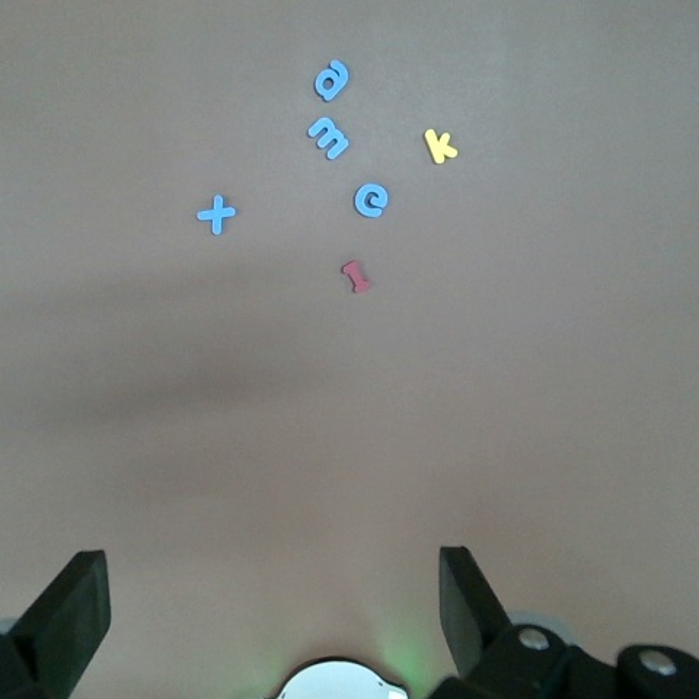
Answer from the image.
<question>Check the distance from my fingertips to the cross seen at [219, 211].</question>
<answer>17.6 inches</answer>
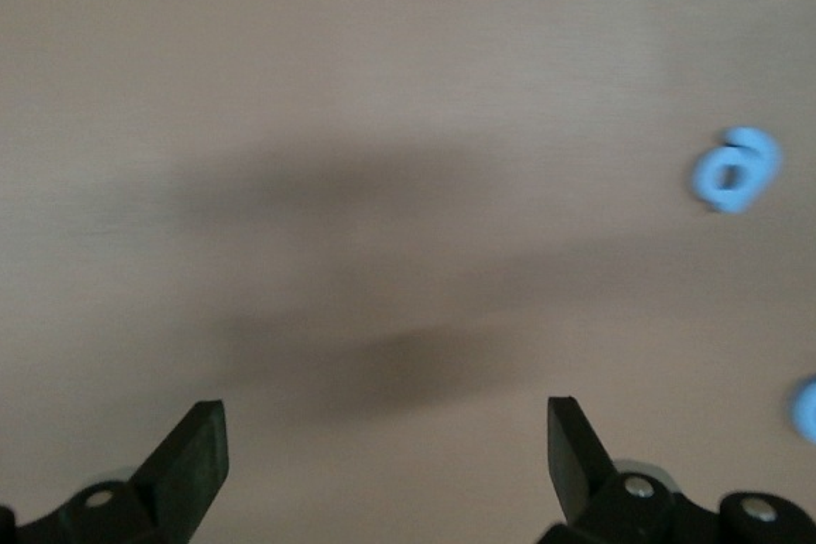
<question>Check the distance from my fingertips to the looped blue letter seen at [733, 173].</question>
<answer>6.8 inches</answer>
